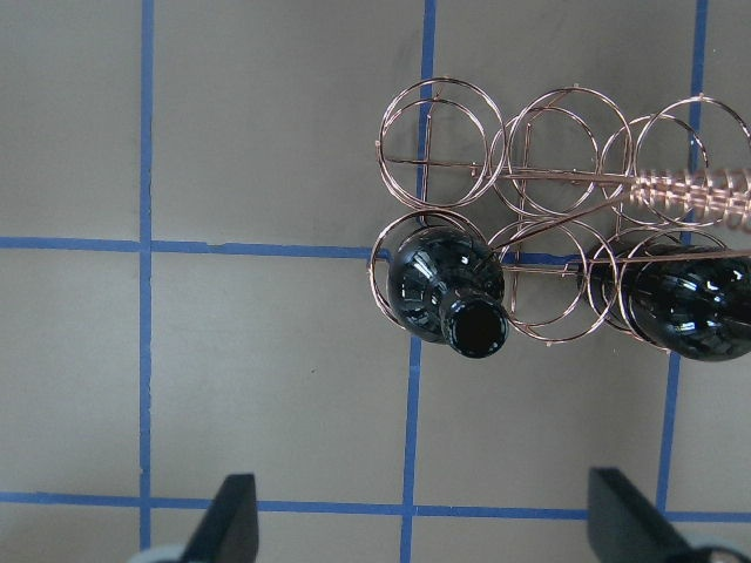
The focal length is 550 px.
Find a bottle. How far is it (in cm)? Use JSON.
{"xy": [444, 270], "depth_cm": 31.4}
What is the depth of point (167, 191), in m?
0.481
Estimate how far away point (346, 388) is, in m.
0.498
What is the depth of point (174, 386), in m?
0.498
